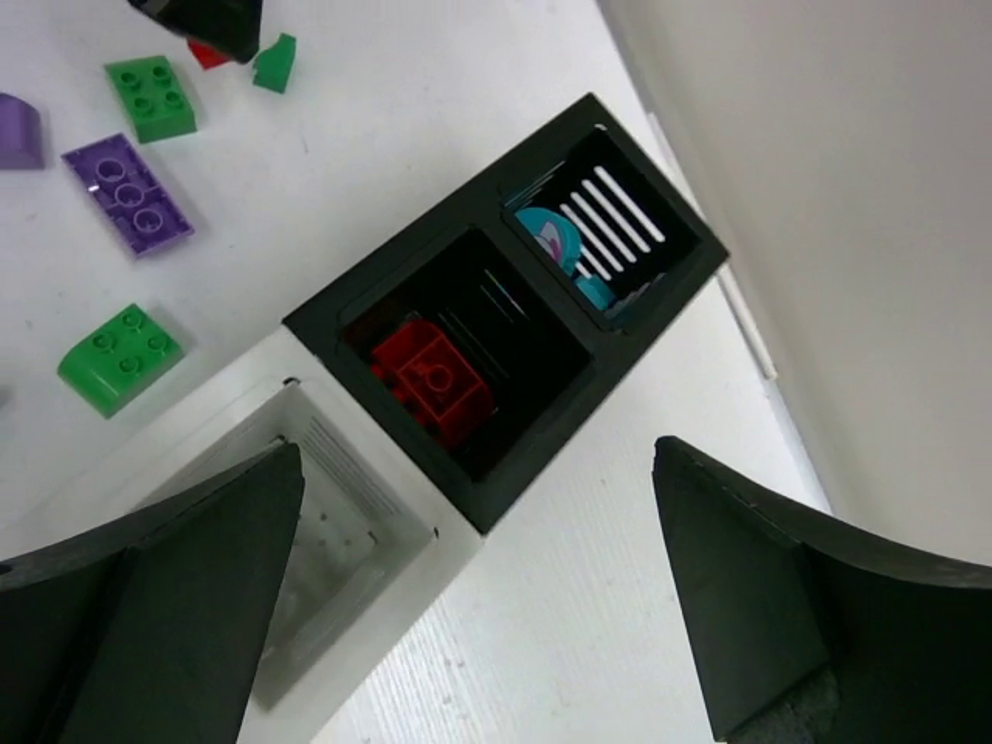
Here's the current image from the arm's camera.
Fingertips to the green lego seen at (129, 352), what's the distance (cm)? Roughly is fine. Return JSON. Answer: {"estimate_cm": 23}
